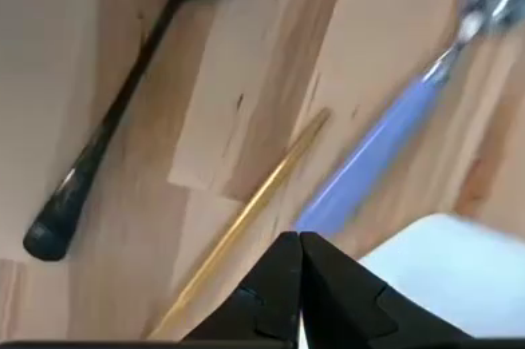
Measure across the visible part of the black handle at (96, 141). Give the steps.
Physical span ≈ 10.9 cm
Endpoints: (39, 257), (166, 3)
Span in pixels = √((166 - 39)² + (257 - 3)²) = 284 px
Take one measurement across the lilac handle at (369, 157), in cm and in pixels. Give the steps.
Physical span ≈ 1.6 cm
Endpoints: (357, 147), (385, 169)
Span in pixels = √((385 - 357)² + (169 - 147)²) = 36 px
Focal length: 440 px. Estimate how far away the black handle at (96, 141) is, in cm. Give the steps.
Distance = focal length × physical span / span in pixels = 440 × 10.9 / 284 = 16.9 cm
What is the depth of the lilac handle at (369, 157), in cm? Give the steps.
Distance = focal length × physical span / span in pixels = 440 × 1.6 / 36 = 19.6 cm
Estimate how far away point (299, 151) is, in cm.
18.2
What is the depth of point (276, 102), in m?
0.17
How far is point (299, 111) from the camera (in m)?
0.18
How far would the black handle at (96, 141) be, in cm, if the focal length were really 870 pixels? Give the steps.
Distance = focal length × physical span / span in pixels = 870 × 10.9 / 284 = 33.4 cm
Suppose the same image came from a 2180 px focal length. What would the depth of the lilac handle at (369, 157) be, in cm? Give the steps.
Distance = focal length × physical span / span in pixels = 2180 × 1.6 / 36 = 96.9 cm
